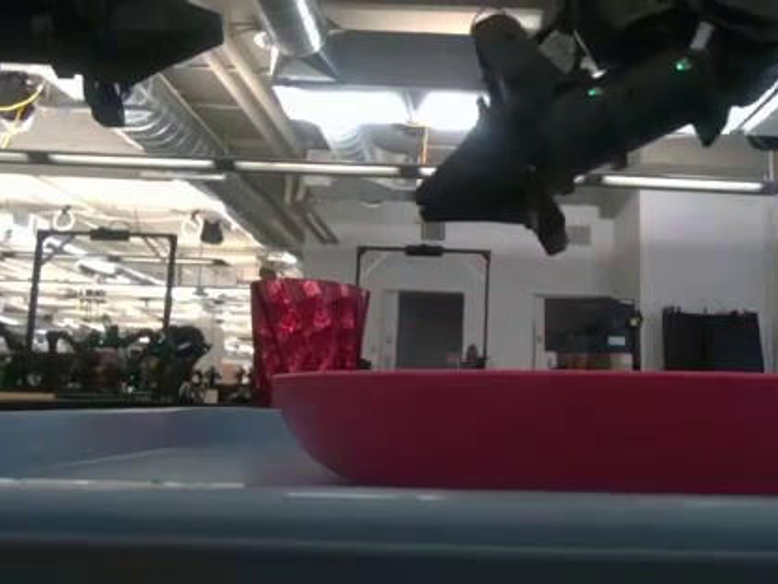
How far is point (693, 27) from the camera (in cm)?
40.8
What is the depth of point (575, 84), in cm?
41.5
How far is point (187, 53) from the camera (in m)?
0.425
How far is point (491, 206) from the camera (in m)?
0.430
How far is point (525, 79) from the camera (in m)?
0.334
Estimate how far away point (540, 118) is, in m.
0.361
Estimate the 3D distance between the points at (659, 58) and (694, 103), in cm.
3.8
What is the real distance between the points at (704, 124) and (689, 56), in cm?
4.6
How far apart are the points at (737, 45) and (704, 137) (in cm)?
5.9
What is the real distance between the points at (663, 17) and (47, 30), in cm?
39.0
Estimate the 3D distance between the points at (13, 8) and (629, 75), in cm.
37.6
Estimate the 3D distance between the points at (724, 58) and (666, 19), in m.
0.053
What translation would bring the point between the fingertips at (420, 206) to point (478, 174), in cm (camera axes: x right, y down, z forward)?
4.0, -1.4, -3.2
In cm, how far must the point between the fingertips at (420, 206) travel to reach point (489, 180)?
5.7
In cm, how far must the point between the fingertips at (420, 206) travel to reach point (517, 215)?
6.9
